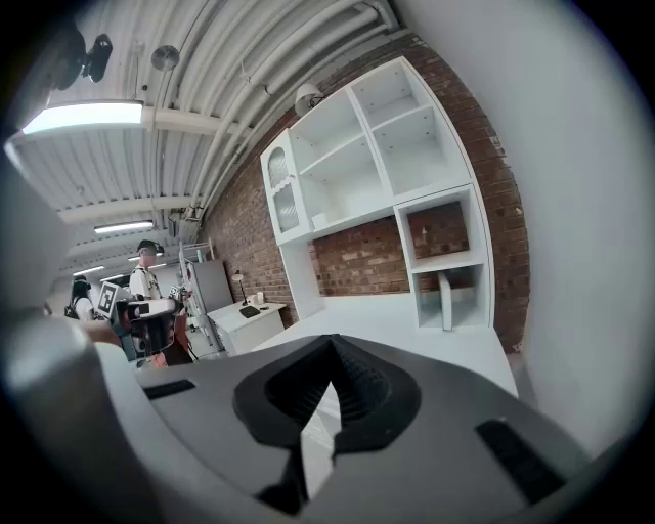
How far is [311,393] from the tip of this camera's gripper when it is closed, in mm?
41

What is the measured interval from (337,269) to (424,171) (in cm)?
80.5

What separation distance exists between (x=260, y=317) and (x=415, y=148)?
1682mm

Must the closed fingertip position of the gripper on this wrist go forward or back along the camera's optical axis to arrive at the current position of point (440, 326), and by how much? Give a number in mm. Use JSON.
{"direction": "forward", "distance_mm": 388}

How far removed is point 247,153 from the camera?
156.9cm

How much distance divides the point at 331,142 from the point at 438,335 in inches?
45.41

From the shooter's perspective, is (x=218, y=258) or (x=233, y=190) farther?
(x=218, y=258)

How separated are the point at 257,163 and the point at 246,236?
0.923m

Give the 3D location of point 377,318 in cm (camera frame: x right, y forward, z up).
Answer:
(24.7, 77.4, -30.2)

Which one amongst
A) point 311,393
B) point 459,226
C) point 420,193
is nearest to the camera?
point 311,393

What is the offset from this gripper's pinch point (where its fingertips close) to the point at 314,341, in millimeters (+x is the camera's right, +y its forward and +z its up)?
(-4, -8, -1)

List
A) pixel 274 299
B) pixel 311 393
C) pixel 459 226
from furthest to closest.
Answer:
pixel 274 299 > pixel 459 226 > pixel 311 393

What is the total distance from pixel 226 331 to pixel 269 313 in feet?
1.396

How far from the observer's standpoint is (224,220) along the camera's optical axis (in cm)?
226.9

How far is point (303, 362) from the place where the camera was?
77 mm

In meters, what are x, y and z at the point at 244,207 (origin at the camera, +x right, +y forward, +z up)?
(-1.118, 1.796, 0.707)

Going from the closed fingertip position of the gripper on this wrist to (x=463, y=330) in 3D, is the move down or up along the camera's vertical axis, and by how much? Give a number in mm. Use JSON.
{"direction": "down", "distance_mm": 199}

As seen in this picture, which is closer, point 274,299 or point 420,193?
point 420,193

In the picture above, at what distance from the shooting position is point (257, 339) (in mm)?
1268

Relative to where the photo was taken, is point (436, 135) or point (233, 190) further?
point (233, 190)

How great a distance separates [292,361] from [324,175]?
0.924 m

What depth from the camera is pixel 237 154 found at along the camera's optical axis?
1427 mm

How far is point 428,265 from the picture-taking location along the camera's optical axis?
1.738 feet

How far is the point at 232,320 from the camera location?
135.0 cm

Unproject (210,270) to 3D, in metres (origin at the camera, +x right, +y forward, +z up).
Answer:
(-2.034, 2.241, -0.151)

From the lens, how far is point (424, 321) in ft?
1.862

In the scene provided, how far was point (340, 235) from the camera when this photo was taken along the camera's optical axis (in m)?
1.040
